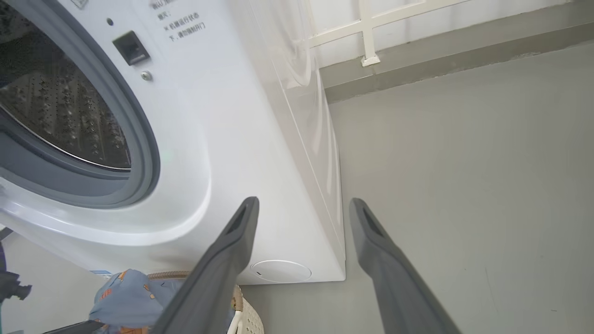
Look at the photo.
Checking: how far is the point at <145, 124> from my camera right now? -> about 22.9 centimeters
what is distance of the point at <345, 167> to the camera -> about 65.0 centimeters
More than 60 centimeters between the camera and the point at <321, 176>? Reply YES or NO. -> NO
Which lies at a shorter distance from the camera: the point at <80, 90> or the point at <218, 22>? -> the point at <218, 22>
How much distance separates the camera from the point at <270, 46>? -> about 19.0 centimeters
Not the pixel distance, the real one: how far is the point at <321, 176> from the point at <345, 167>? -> about 33.5 centimeters
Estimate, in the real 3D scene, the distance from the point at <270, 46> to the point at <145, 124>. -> about 14.7 centimeters
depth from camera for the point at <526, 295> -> about 32.6 centimeters
